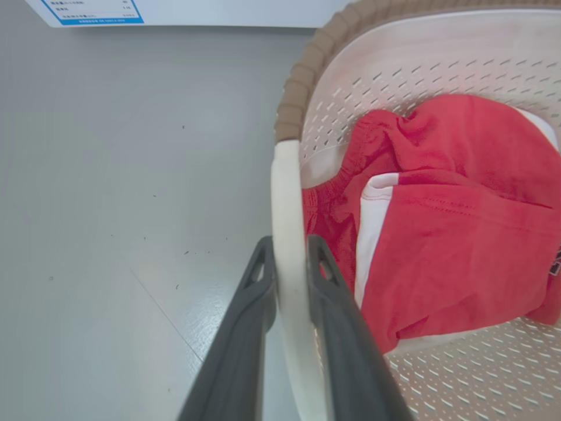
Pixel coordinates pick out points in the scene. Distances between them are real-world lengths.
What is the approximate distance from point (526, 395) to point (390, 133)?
19.6 centimetres

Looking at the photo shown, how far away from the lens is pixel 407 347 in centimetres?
22.3

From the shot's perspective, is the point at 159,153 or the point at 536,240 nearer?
the point at 536,240

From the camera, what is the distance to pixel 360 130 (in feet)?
0.626

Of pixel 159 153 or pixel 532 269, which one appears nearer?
pixel 532 269

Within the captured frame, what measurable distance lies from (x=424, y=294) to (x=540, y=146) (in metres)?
0.132

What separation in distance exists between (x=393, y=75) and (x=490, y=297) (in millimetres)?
155

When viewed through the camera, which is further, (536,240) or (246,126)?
(246,126)

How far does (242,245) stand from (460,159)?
18.1cm

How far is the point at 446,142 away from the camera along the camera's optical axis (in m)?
0.178

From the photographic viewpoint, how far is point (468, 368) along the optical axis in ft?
0.659

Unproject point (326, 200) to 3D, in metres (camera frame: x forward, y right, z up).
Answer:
(0.214, 0.034, 0.007)

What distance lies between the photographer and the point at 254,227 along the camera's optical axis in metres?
0.254

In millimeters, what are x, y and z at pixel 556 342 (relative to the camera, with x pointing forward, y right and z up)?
(201, 211, -102)

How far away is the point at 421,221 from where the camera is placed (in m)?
0.176

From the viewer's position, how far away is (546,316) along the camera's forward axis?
21.3 centimetres

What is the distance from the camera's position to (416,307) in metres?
0.182

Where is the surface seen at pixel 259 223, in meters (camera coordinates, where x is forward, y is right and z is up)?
(0.255, -0.019, -0.011)

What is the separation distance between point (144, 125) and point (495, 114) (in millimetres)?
269

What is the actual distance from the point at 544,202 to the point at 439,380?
0.145m

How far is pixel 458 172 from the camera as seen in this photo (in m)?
0.178
